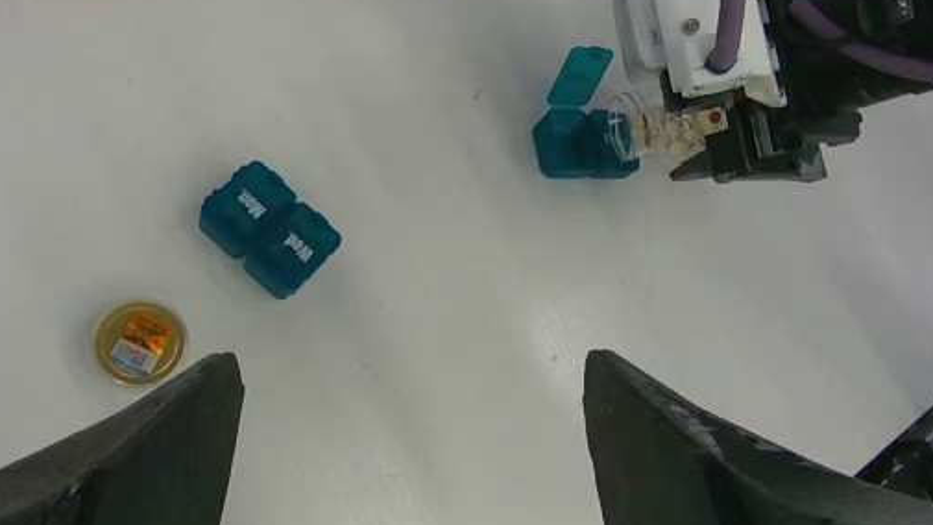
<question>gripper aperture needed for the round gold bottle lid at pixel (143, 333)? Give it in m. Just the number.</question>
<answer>0.035</answer>
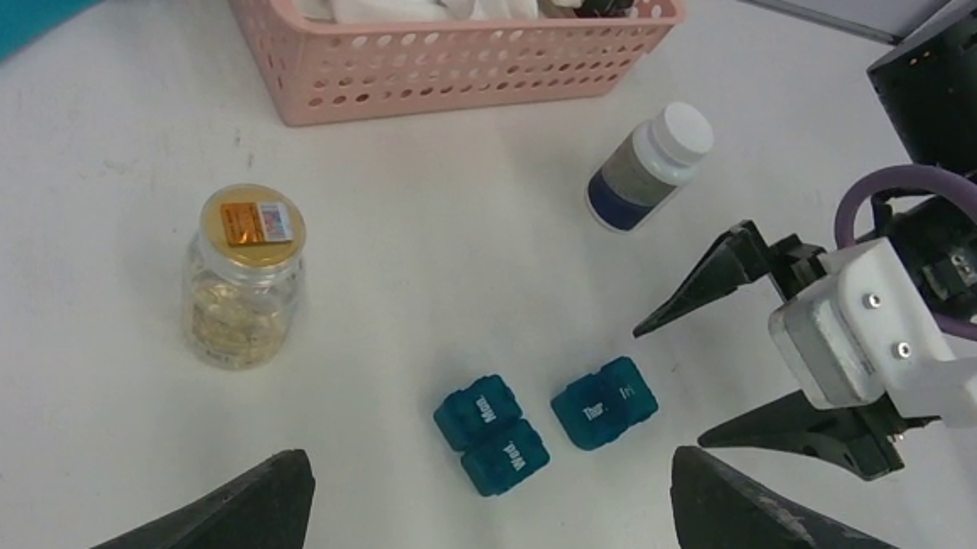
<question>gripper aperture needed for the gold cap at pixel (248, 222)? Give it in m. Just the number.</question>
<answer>0.038</answer>
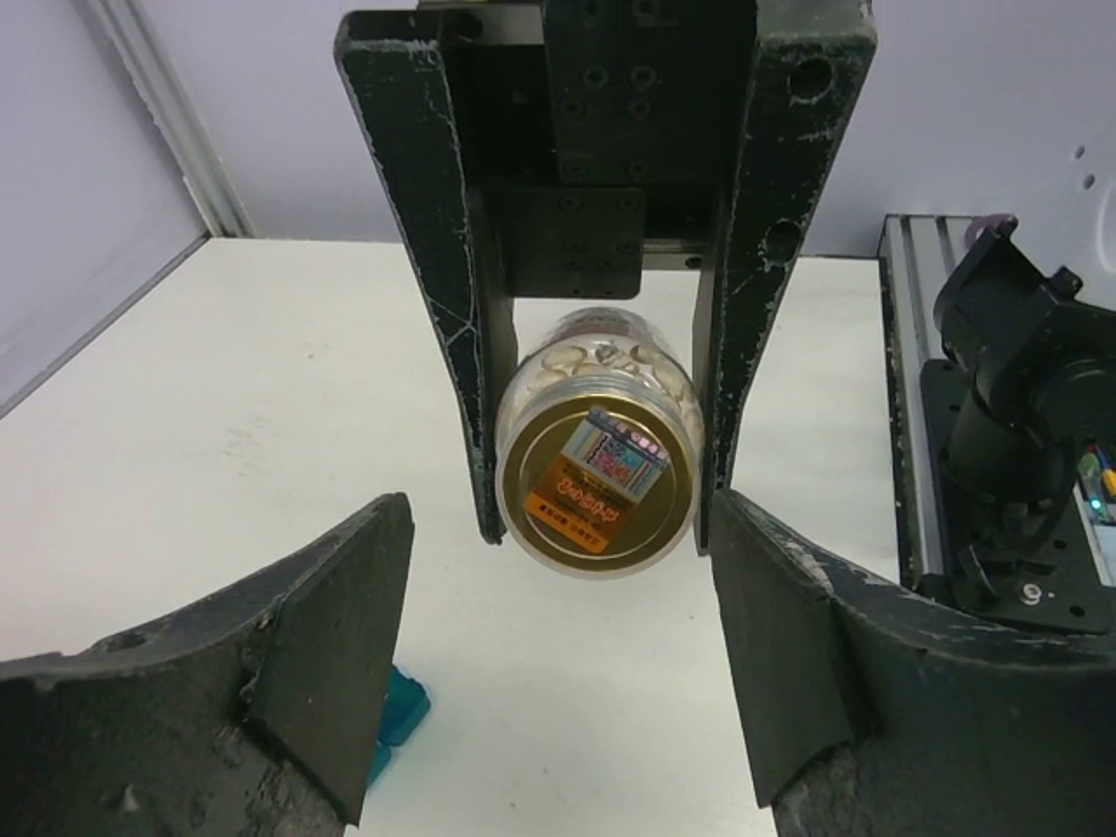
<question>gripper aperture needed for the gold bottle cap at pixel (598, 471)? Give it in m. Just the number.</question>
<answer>0.038</answer>
